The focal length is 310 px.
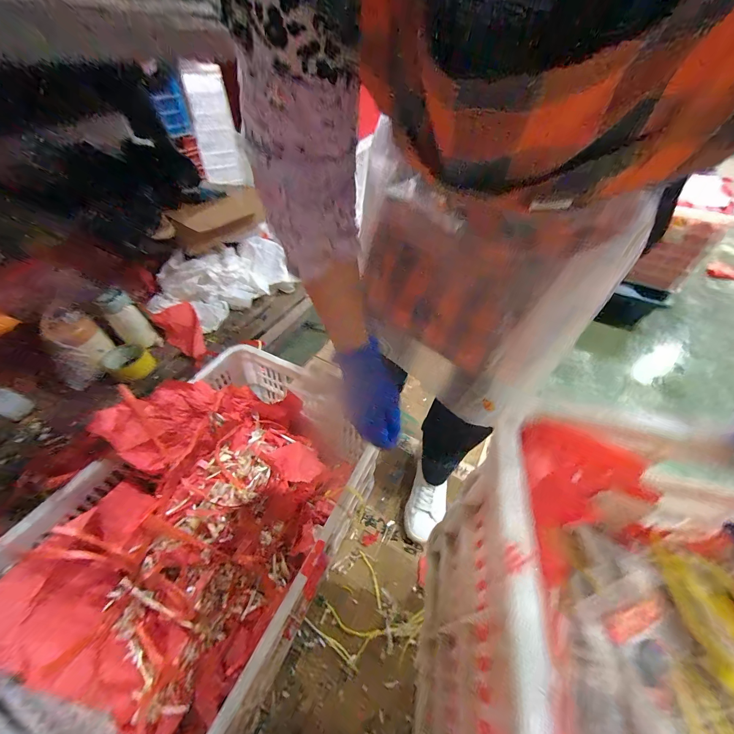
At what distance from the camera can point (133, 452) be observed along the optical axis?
0.559 metres

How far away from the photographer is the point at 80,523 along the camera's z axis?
50.3 cm

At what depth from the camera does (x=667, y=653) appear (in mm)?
299

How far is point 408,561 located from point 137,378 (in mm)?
765

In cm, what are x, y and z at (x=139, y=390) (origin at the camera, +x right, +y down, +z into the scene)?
(-53.2, 5.5, 73.4)

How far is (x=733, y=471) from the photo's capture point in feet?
0.854

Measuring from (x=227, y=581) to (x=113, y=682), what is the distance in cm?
20.0

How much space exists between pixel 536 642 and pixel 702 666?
29.3cm

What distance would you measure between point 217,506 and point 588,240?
27.31 inches

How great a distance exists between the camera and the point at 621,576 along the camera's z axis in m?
0.337

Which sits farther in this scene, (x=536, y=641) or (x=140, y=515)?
(x=140, y=515)

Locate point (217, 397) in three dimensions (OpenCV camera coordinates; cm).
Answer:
(-31.6, 6.5, 66.3)

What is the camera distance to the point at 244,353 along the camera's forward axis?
76.6 centimetres

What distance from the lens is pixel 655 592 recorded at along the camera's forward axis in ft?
1.082

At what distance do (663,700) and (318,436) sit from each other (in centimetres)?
66.0

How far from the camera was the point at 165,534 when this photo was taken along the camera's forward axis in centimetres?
57.4

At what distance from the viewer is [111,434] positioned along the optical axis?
533 mm

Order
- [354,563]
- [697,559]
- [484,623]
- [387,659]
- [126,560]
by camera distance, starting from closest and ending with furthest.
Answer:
[484,623]
[697,559]
[126,560]
[387,659]
[354,563]

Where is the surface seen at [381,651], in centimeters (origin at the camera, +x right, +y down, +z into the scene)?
(2.8, 56.2, 62.1)

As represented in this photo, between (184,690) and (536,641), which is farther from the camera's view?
(184,690)

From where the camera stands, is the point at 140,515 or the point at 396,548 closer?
the point at 140,515

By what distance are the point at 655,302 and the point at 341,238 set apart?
160.1 centimetres

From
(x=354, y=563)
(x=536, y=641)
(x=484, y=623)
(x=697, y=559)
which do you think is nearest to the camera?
(x=536, y=641)
